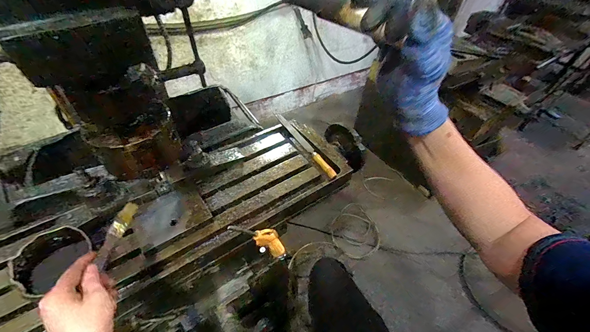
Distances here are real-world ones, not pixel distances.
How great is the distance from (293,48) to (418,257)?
157.5 cm

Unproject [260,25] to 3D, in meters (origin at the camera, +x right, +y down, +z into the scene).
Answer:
(-0.214, -0.874, 1.654)

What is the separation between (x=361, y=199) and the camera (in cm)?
156.8

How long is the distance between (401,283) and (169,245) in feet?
4.08

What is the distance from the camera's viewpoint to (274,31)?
1.73 metres

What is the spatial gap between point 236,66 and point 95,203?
1.49 metres

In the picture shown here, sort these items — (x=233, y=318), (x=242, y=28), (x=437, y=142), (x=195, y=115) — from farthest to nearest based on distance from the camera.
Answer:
(x=242, y=28)
(x=195, y=115)
(x=233, y=318)
(x=437, y=142)

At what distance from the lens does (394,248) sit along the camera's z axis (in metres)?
1.49

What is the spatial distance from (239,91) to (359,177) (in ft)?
3.41

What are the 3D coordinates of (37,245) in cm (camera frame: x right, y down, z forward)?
(-42.0, 13.0, 43.5)

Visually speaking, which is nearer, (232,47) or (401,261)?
(401,261)

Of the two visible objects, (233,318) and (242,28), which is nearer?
(233,318)

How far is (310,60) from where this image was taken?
6.835 ft

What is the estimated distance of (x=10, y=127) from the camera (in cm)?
127.3

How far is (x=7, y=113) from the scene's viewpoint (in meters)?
1.25

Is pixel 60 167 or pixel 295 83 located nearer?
pixel 60 167

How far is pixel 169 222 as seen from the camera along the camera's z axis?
501 mm

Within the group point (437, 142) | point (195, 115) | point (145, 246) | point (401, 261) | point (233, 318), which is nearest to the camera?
point (437, 142)

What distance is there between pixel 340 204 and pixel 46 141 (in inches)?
50.94

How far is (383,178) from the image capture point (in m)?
1.53

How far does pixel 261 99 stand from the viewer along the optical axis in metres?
2.08

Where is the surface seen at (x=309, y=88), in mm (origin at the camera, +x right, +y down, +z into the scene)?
(128, -664, 2283)

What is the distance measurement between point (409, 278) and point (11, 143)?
2083 mm
